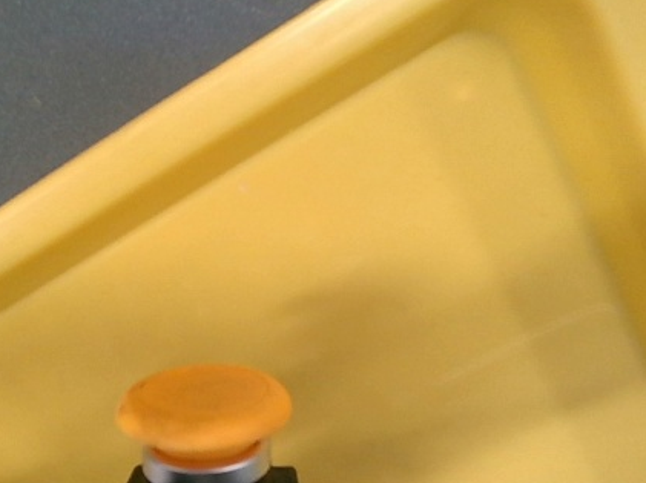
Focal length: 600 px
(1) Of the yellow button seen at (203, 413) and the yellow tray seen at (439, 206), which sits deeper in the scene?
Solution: yellow tray
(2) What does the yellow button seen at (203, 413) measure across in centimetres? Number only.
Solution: 4
